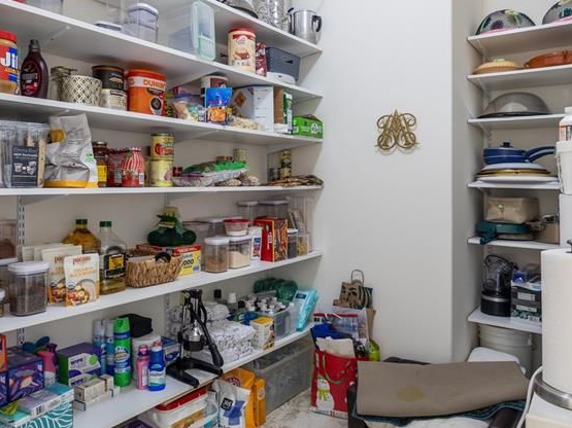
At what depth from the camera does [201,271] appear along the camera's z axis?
230 centimetres

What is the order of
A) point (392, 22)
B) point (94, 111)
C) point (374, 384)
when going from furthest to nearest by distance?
1. point (392, 22)
2. point (374, 384)
3. point (94, 111)

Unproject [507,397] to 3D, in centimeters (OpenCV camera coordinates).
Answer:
(92, 76, 190)

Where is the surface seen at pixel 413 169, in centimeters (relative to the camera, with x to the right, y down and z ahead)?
(72, -26, 247)

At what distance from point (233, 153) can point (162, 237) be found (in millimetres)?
764

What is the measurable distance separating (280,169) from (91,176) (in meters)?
1.37

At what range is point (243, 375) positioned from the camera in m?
2.33

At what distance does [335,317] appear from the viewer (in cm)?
262

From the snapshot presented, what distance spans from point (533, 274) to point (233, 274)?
168 cm

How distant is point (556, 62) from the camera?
2273mm

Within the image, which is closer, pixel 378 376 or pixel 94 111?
pixel 94 111

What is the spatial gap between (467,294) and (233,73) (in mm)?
1819

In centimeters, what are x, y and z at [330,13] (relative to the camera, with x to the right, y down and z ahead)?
(28, -128, 272)

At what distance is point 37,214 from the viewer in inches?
70.6

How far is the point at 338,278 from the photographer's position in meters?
2.80

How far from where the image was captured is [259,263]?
97.8 inches

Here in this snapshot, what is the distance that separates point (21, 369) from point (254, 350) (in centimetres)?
106

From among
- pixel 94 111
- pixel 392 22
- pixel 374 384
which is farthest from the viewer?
pixel 392 22

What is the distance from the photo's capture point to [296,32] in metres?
2.66

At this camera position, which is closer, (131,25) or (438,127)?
(131,25)

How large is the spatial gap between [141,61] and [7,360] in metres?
1.27

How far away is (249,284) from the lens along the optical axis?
9.41 feet
